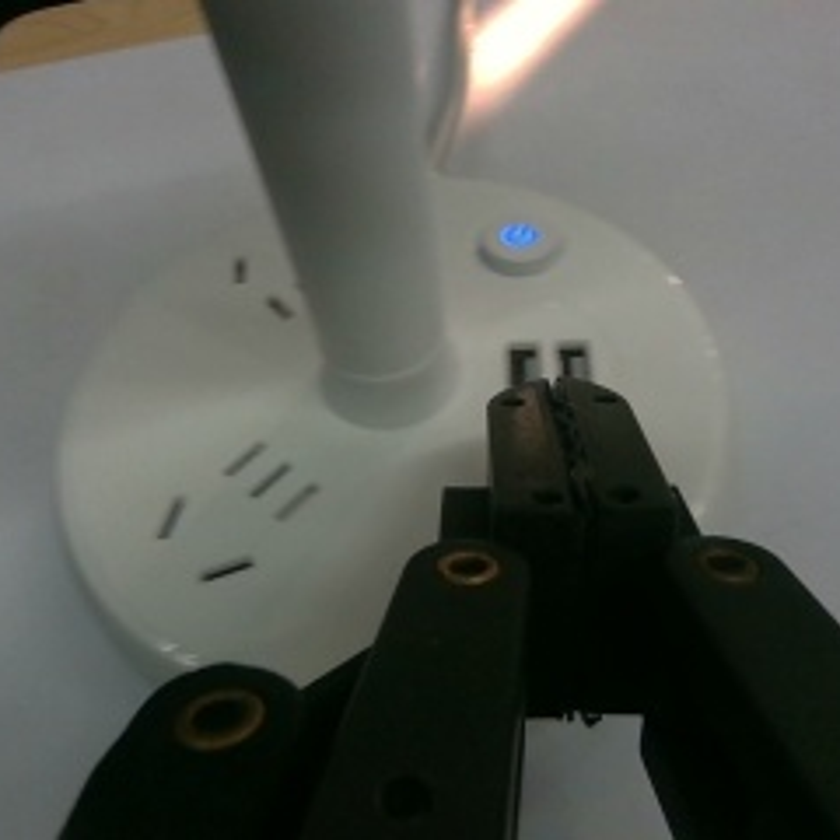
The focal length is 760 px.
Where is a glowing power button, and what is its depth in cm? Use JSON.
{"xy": [519, 243], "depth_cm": 14.9}
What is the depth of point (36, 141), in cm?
23.6
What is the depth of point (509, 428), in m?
0.10
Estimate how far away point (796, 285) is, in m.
0.18
